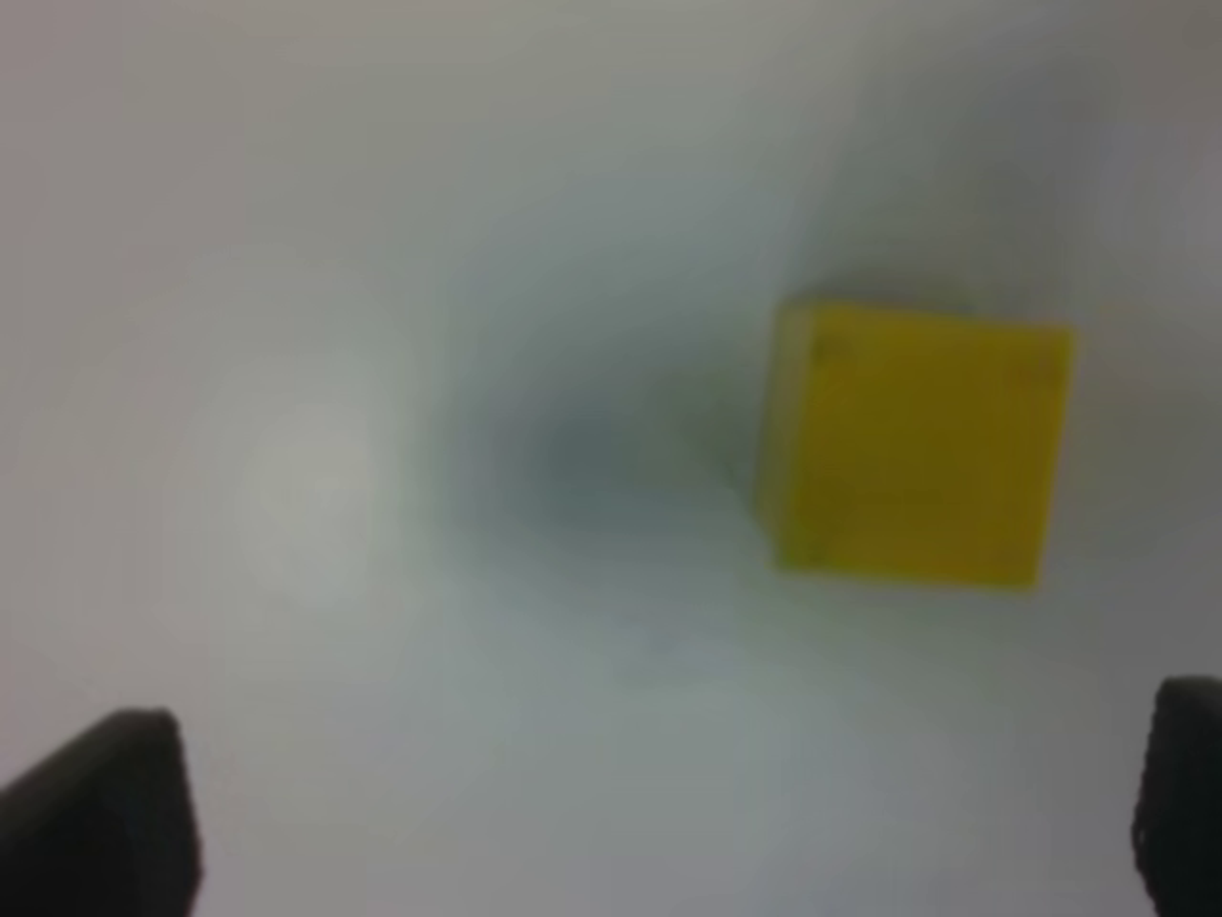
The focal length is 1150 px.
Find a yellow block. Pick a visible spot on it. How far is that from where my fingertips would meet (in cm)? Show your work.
Where the fingertips would meet: at (651, 761), depth: about 12.0 cm
Yellow block: at (913, 421), depth: about 17.1 cm
Forward = object depth - fingertip depth = 17.1 - 12.0 = 5.1 cm
Right of the fingertips: about 4.1 cm
Down from the fingertips: about -3.7 cm
Straight-line distance = sqrt(forward^2 + right^2 + down^2) = sqrt(5.1^2 + 4.1^2 + (-3.7)^2) = 7.5 cm
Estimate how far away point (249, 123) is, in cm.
20.4
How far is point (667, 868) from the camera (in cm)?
21.4
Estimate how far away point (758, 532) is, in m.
0.21
